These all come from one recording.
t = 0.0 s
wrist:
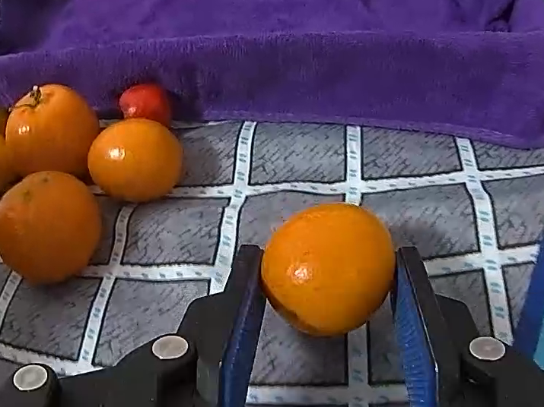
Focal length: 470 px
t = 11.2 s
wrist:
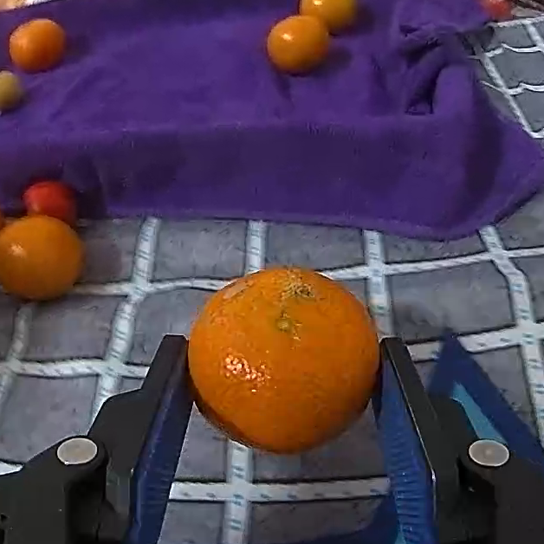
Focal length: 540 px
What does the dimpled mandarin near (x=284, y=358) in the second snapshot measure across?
4.0 cm.
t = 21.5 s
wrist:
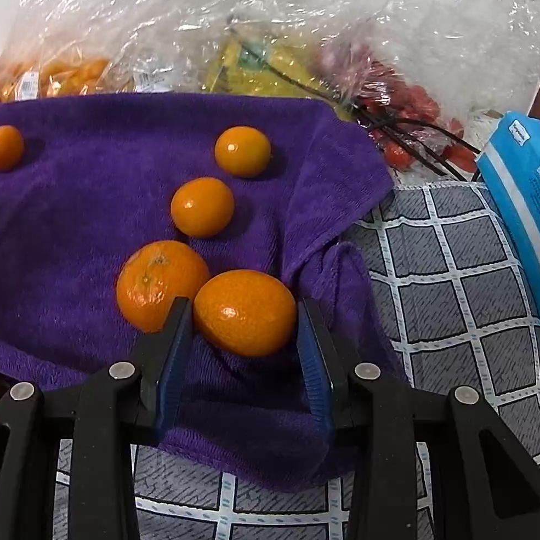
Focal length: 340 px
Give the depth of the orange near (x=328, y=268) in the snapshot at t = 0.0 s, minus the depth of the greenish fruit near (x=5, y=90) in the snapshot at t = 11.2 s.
-18.9 cm.
